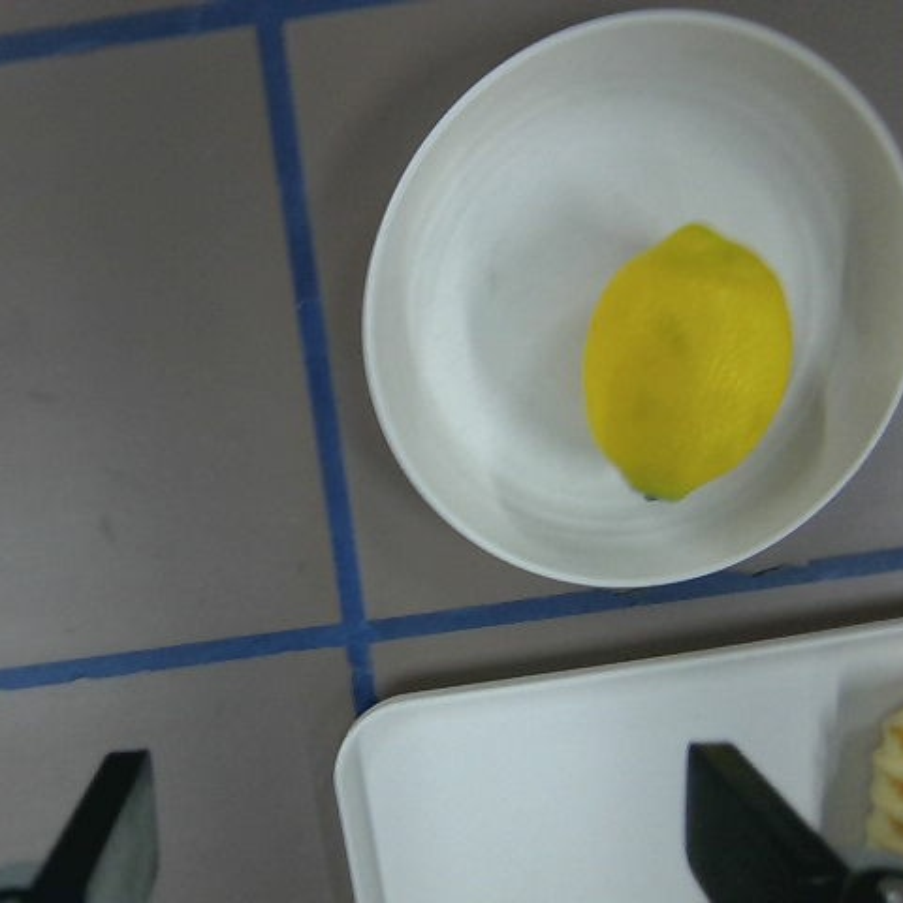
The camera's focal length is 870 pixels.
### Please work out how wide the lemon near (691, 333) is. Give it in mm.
67 millimetres

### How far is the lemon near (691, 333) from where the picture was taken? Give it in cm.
27.8 centimetres

